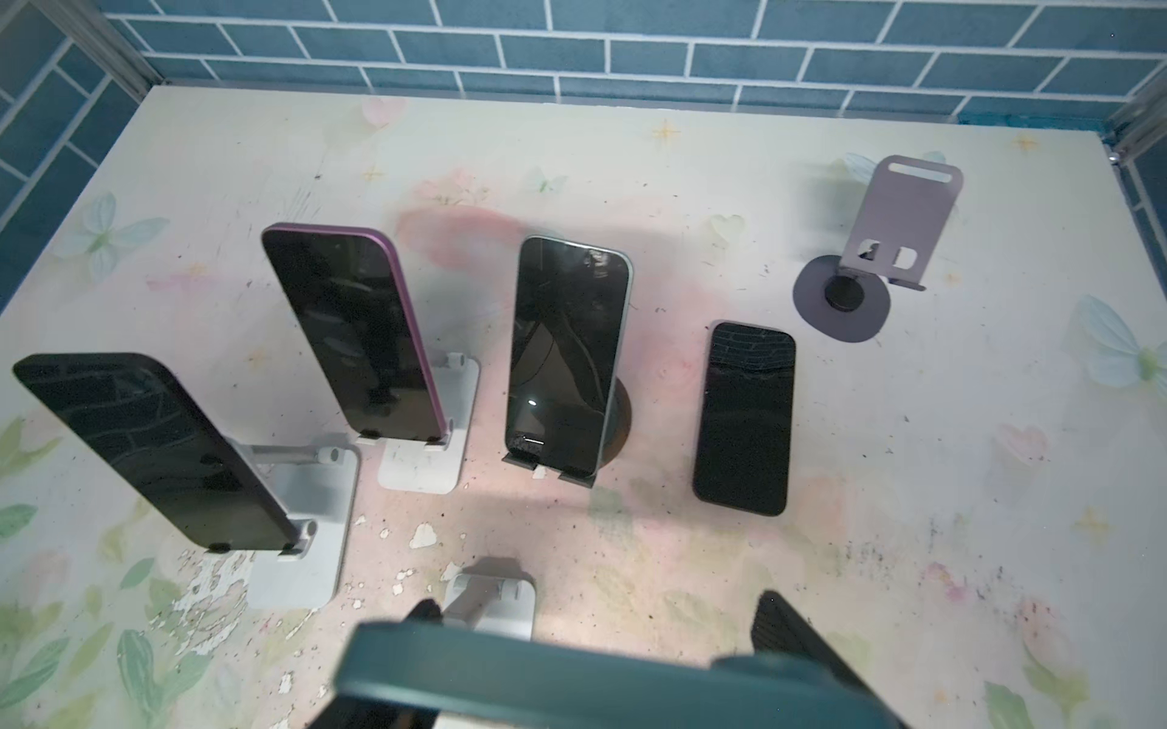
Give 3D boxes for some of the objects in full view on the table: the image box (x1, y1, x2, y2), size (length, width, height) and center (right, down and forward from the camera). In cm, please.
purple phone stand: [793, 156, 963, 343], [8.4, 8.0, 10.3], [24.0, -8.2, 34.0] cm

